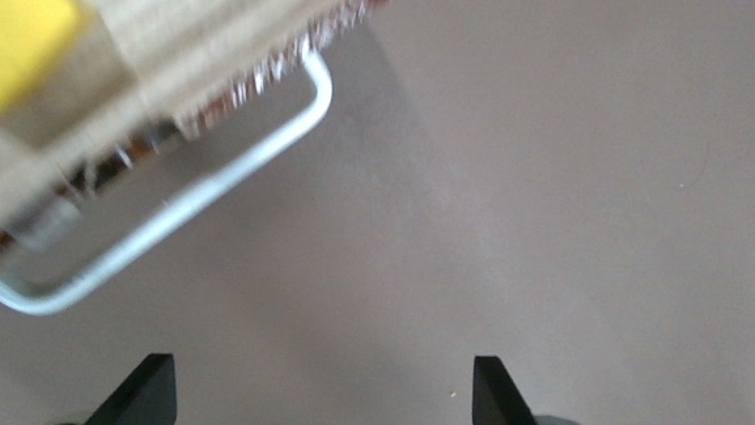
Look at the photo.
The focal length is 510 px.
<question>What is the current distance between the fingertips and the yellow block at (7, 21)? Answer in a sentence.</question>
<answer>The gap between the jaw tips and the yellow block at (7, 21) is about 15.5 cm.</answer>
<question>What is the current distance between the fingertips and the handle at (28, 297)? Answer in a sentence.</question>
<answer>The gap between the jaw tips and the handle at (28, 297) is about 13.0 cm.</answer>
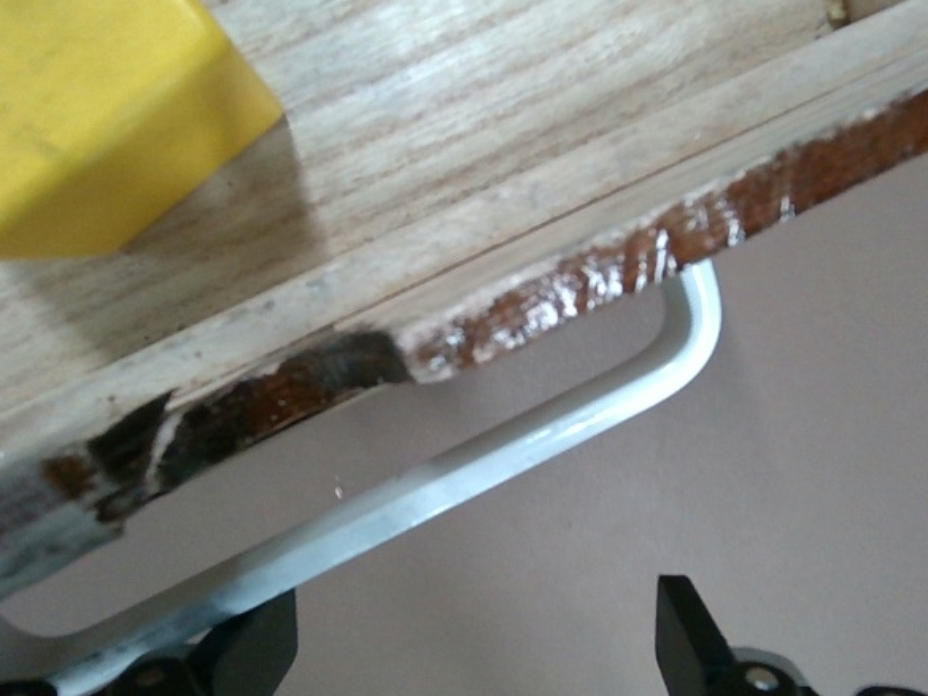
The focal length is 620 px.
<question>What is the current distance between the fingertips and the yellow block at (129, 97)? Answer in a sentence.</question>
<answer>The gap between the jaw tips and the yellow block at (129, 97) is about 13.6 cm.</answer>
